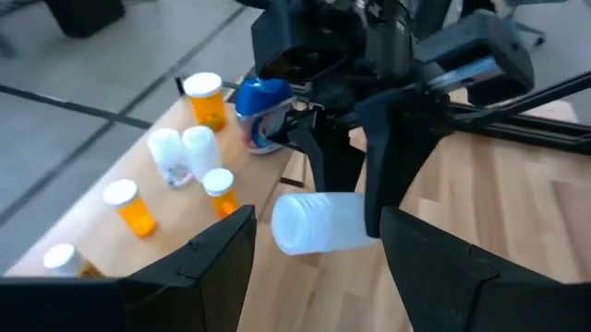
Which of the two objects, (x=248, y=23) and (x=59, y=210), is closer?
(x=59, y=210)

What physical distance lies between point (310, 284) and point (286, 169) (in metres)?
0.22

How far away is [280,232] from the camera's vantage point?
175mm

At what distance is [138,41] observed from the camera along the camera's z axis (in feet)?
9.17

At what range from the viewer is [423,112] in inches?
7.50

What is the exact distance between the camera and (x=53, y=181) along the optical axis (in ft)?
5.41

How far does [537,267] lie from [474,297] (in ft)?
1.61

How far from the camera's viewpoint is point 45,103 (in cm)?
214.6

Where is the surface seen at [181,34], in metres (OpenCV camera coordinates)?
(-1.125, -1.302, 2.885)

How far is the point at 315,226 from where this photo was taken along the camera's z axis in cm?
17.0

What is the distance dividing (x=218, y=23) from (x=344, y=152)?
3292mm

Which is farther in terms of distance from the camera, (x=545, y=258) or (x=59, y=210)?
(x=59, y=210)

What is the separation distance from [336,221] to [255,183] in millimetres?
182

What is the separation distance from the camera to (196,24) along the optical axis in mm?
3044

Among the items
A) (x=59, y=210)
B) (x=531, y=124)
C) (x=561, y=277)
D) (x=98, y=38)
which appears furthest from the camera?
(x=98, y=38)

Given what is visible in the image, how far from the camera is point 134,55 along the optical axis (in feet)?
8.60

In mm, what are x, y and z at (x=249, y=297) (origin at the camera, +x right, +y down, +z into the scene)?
(-64, 173, 400)

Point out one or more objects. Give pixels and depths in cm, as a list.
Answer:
- bottle (319, 221): 17.1 cm
